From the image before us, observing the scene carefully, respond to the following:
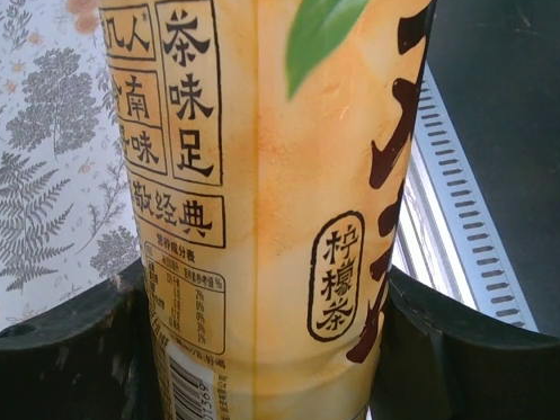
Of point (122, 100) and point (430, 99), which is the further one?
point (430, 99)

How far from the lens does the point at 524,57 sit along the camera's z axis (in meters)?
0.471

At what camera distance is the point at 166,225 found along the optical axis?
0.072m

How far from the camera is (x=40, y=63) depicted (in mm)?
508

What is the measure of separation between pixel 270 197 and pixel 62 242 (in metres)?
0.409

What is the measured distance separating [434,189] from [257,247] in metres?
0.382

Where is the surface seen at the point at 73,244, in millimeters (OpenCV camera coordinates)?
(-196, 33, 411)

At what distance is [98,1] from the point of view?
6.7cm

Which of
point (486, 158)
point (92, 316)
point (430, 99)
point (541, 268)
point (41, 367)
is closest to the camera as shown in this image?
point (41, 367)

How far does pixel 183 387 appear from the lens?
0.086 metres

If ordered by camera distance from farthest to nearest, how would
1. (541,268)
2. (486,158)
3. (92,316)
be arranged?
(486,158)
(541,268)
(92,316)

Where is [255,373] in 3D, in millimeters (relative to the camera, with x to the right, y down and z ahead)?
(-4, 28, 75)

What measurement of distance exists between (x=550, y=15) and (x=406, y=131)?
547 millimetres

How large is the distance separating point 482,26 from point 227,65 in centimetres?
53.1

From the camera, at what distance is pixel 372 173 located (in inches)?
2.62

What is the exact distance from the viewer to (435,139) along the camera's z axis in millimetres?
438

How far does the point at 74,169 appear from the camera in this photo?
0.445 m

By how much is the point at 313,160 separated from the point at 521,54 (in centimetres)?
51.0

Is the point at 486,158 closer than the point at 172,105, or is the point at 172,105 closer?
the point at 172,105

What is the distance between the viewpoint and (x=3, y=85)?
0.497m

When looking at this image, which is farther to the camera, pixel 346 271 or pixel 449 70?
pixel 449 70

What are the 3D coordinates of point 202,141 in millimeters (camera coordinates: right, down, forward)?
(-11, -10, 60)

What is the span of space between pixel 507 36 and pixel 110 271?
0.482 metres
